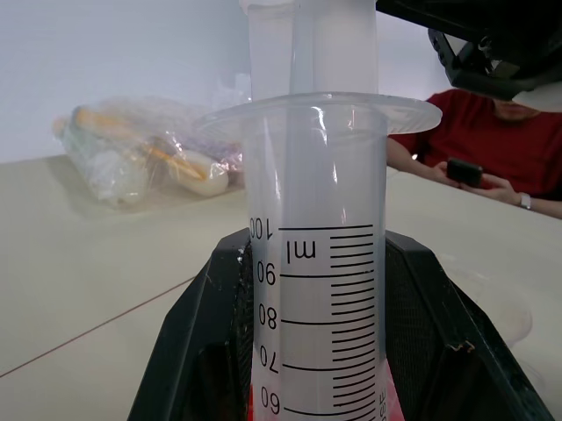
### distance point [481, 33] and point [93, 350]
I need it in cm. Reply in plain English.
Just about 25.5 cm.

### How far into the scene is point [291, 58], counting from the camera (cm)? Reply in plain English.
Looks like 8.1 cm.

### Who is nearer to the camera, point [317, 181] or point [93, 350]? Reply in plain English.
Point [317, 181] is nearer the lens.

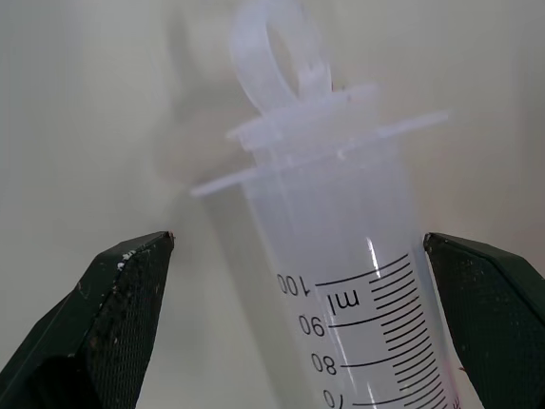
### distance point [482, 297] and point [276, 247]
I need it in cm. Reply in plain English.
Just about 4.6 cm.

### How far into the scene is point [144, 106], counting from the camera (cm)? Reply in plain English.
Looks like 10.6 cm.

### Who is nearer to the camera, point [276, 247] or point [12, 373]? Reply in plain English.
Point [12, 373] is nearer the lens.

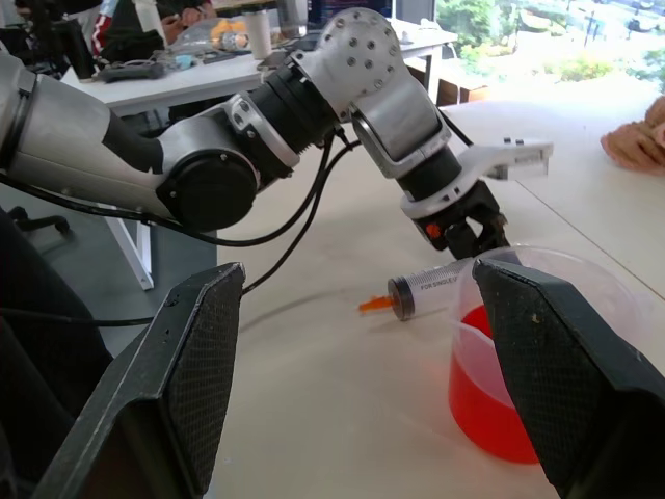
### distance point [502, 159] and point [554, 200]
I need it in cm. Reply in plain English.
Just about 21.6 cm.

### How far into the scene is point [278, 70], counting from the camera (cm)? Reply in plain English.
Looks like 28.9 cm.

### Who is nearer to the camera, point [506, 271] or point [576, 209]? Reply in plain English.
Point [506, 271] is nearer the lens.

